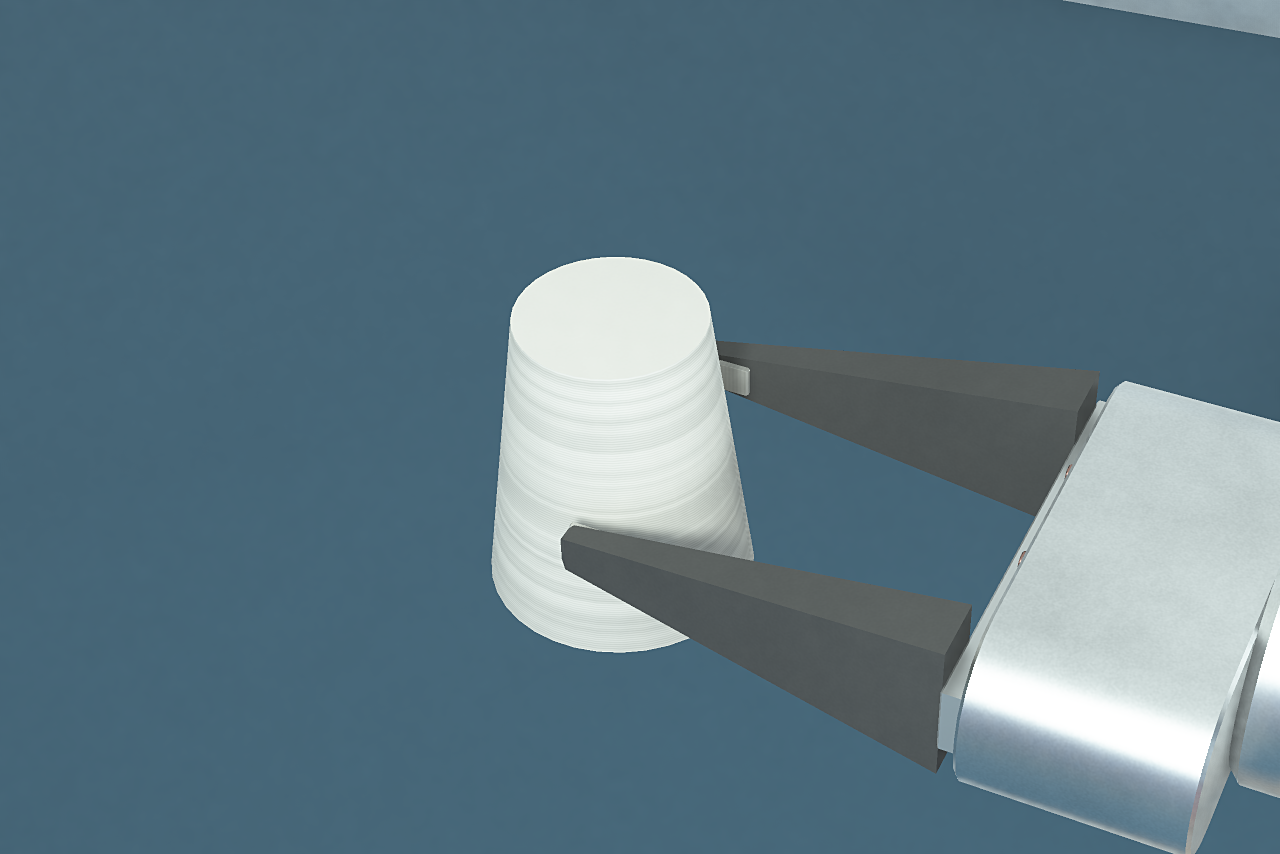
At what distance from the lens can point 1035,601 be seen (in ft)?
1.764

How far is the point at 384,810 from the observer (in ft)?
6.813

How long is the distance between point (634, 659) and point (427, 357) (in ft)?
1.644

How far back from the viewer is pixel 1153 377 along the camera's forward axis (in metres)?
2.578

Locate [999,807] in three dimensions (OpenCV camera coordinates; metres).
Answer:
(0.319, 0.337, 2.102)

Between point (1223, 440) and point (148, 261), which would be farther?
point (148, 261)

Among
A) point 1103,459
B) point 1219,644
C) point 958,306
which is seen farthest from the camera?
point 958,306

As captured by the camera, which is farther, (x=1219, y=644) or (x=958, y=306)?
(x=958, y=306)

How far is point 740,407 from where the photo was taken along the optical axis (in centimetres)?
251.7

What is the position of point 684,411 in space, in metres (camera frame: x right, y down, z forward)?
(0.011, -0.004, 0.588)

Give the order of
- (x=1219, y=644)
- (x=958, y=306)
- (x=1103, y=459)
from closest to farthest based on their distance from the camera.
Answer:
1. (x=1219, y=644)
2. (x=1103, y=459)
3. (x=958, y=306)

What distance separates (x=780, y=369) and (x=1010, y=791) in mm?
143

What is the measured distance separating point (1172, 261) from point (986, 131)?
12.77 inches

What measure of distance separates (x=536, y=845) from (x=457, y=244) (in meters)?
0.892

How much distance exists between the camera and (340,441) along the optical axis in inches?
96.61

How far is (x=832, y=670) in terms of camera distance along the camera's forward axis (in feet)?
1.824

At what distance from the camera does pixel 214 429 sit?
2462mm

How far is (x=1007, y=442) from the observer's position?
2.002 ft

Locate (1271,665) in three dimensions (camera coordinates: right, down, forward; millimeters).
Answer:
(140, 53, 525)

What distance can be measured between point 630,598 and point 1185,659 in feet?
0.451

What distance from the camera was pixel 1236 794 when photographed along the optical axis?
2.122m

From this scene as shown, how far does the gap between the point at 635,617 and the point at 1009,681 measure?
0.399 ft
